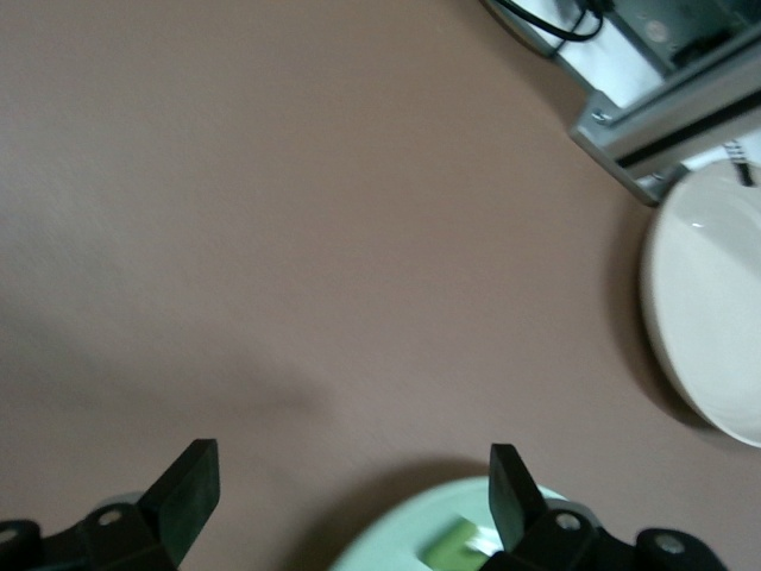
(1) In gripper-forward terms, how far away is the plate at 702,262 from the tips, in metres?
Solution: Looks like 0.190 metres.
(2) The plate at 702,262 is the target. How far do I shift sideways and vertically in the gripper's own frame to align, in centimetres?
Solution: Move the gripper 25.2 centimetres to the right and 6.7 centimetres up.
